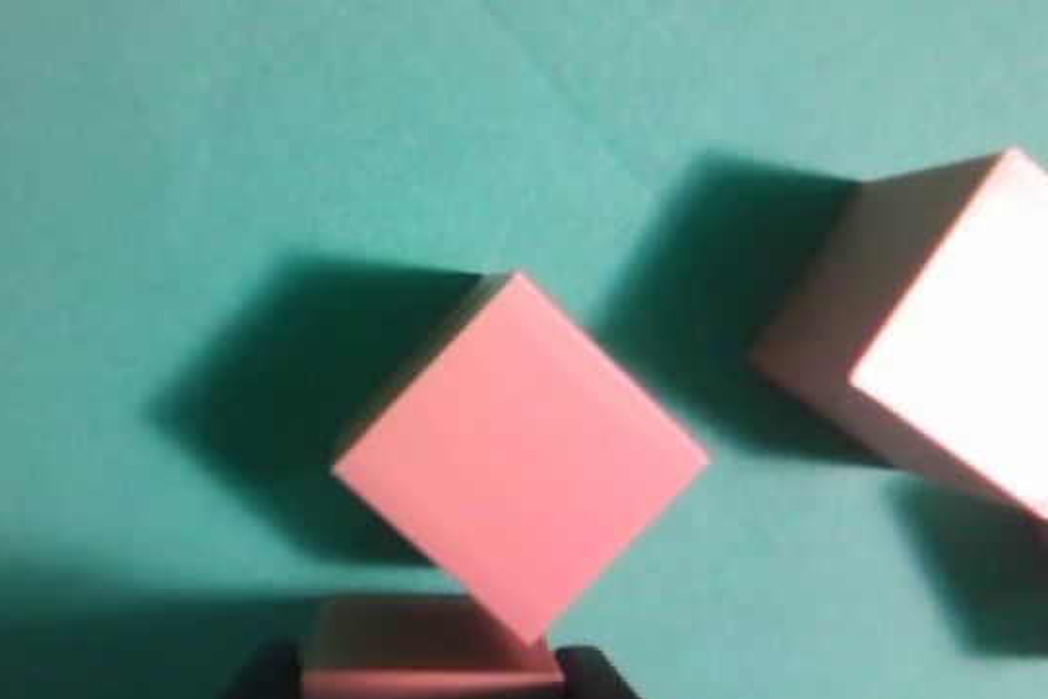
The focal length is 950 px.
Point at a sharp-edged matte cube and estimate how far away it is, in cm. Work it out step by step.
Pixel: (512, 454)
Edge pixels: (422, 549), (607, 359)
Span in pixels = √((607 − 422)² + (549 − 359)²) = 265 px
True span ≈ 3.0 cm
Depth = focal length × true span ÷ span in pixels = 950 × 3.0 ÷ 265 = 10.8 cm
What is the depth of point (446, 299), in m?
0.13
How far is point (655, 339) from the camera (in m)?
0.14
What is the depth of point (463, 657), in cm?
11.0
